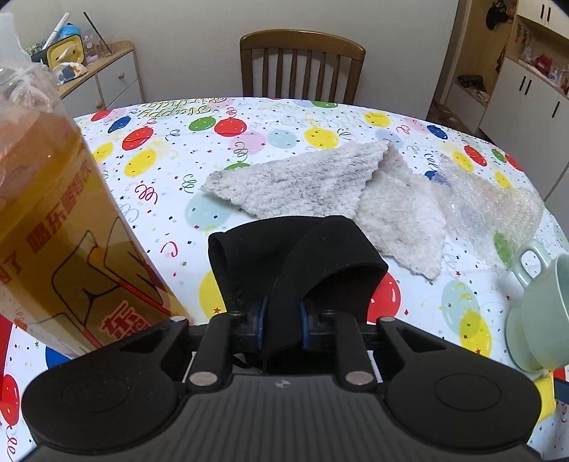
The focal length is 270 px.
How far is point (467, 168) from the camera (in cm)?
30.0
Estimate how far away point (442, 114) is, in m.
2.097
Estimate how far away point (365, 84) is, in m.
0.933
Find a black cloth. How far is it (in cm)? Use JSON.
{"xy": [323, 263], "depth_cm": 14.9}
